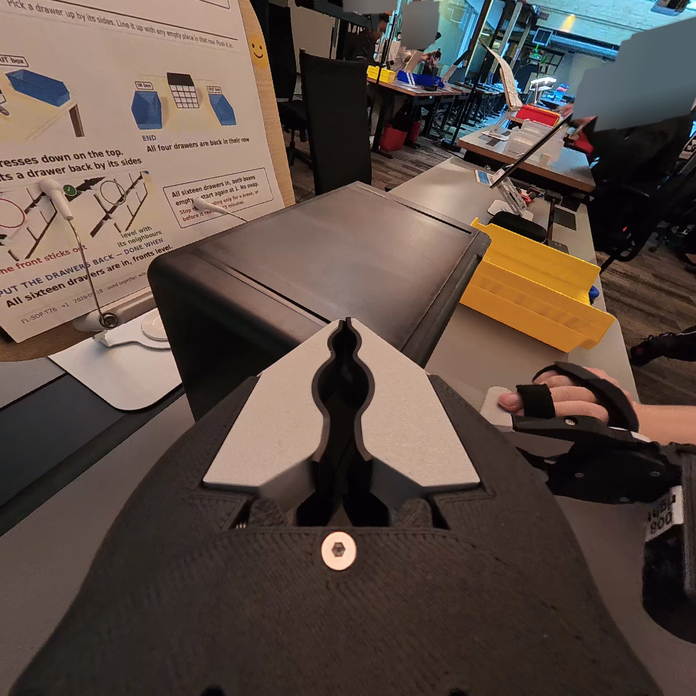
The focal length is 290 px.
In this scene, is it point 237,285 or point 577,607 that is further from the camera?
point 237,285

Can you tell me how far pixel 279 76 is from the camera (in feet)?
8.117

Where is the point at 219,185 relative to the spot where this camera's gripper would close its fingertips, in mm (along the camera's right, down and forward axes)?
(-127, -147, 137)

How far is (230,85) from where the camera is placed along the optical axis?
0.908ft

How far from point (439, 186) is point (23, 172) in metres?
1.354

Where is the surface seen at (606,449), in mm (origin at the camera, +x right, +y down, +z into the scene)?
(184, 72, 207)

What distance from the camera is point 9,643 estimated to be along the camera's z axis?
19.6cm

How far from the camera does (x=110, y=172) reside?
0.705ft

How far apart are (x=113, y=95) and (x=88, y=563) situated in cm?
35.2

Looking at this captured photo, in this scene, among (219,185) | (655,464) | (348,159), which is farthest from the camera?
(348,159)

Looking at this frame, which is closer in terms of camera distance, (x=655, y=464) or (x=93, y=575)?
(x=93, y=575)

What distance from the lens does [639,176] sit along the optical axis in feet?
5.046

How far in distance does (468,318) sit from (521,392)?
0.354 metres

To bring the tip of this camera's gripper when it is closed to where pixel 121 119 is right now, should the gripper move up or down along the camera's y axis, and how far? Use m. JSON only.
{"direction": "up", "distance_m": 0.153}

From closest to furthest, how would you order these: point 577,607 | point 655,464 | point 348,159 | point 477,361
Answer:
point 577,607 → point 655,464 → point 477,361 → point 348,159

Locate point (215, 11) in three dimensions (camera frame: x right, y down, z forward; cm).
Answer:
(-11.4, -29.0, 25.1)

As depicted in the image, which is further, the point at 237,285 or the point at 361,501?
the point at 361,501

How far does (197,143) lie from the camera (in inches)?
10.38

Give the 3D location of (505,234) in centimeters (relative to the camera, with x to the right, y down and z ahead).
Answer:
(35.5, -25.6, 65.8)

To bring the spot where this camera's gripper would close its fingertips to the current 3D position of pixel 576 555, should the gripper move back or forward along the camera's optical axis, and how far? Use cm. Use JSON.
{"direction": "back", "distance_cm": 10.0}

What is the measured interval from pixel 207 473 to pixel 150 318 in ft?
1.348

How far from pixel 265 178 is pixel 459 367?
1.249ft

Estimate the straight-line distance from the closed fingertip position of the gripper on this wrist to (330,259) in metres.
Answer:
0.069

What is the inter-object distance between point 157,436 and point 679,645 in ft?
1.780

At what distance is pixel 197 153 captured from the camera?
265 mm

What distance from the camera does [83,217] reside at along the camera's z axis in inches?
8.17

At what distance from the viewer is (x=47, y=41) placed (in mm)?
176
